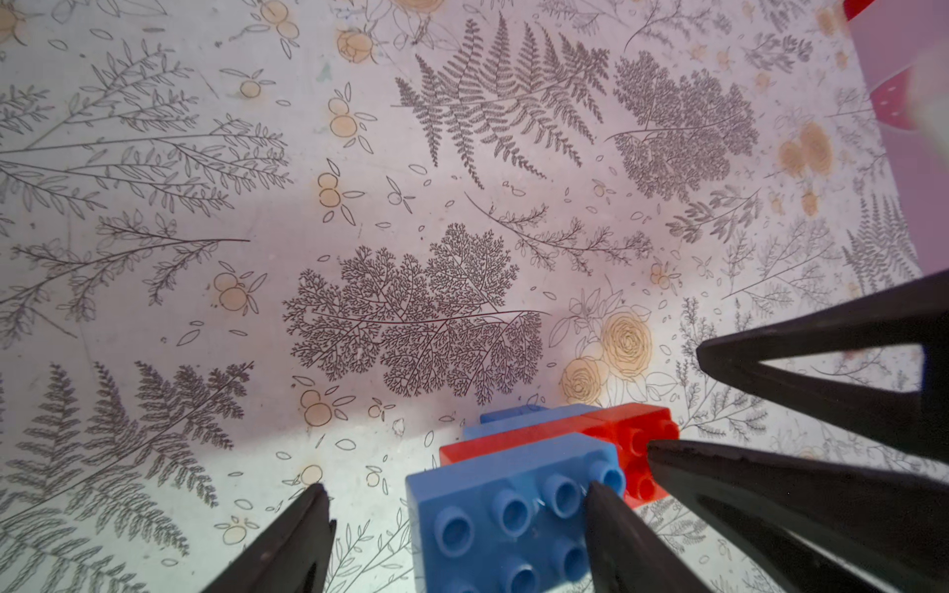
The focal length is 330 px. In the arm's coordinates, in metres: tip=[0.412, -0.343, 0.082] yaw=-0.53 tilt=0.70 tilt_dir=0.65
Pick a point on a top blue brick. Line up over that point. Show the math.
Top blue brick: at (512, 512)
Going straight down, the gripper lands at: (462, 495)
Offset right in the picture ≈ 0.008 m
Offset up in the picture ≈ 0.000 m
Picture right, in the arm's axes = (cos(yaw), sin(yaw)) = (cos(-0.53), sin(-0.53)) = (0.863, -0.506)
Picture up, in the arm's axes = (-sin(yaw), cos(yaw)) = (0.506, 0.863)
Move = offset right * picture right + offset up * picture up = 0.008 * (0.863, -0.506) + 0.000 * (0.506, 0.863) = (0.007, -0.004) m
Goal = tip + move = (0.412, -0.343) + (0.007, -0.004) = (0.419, -0.347) m
Distance to move = sqrt(0.007^2 + (-0.004)^2) = 0.008 m
Lined up before the move (within 0.02 m)? 0.008 < 0.02, so yes
